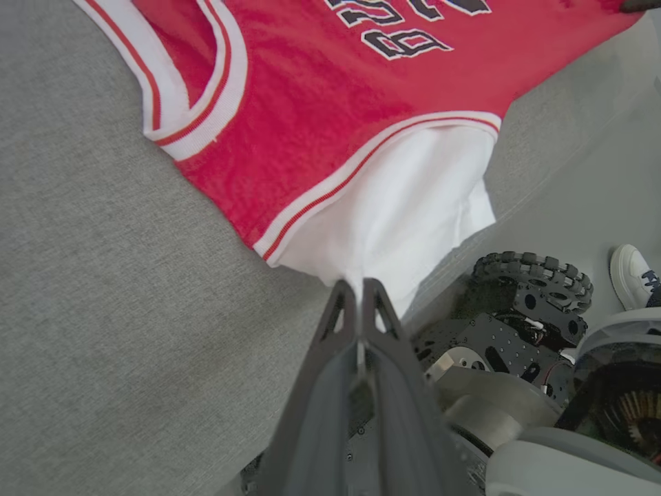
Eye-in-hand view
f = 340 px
### I'd like the distance from the camera to the point at [73, 29].
Approx. 19.5 cm.

### the depth at the point at [133, 295]?
Approx. 18.0 cm.

### The point at [59, 220] or the point at [409, 91]: which one is farther away from the camera?
The point at [409, 91].

### From the camera, how far is the point at [208, 82]?
Approx. 19.5 cm.

### What's the spatial distance between the point at [208, 82] and the point at [409, 91]?
Approx. 11.8 cm.

### If I drew a straight line from the point at [73, 29] to the point at [248, 107], how long would it be?
Approx. 10.2 cm.

### distance from camera to the point at [21, 407]?
Approx. 15.8 cm.

